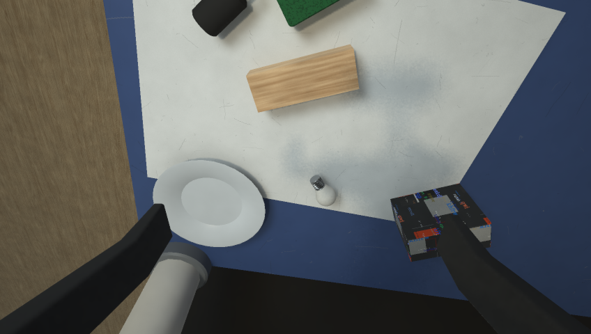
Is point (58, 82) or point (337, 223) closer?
point (337, 223)

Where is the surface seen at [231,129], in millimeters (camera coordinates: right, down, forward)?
(-72, -42, 324)

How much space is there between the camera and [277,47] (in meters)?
0.277

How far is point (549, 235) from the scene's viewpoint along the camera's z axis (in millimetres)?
399

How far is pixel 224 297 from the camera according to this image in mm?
616

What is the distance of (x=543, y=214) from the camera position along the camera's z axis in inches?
14.97

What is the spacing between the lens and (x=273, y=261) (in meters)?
0.444

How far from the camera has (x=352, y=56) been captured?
0.844ft

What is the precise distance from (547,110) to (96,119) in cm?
156.8

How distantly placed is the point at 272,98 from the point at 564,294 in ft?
1.869

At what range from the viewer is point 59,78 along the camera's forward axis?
122.0 centimetres

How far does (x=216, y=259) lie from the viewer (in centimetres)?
44.4

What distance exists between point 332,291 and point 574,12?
623 mm

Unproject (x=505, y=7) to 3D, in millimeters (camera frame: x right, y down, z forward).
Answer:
(187, -142, 254)

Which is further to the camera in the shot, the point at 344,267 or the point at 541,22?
the point at 344,267

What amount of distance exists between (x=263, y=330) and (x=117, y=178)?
1.283 meters

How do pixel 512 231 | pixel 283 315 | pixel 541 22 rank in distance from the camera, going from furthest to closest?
pixel 283 315 > pixel 512 231 > pixel 541 22

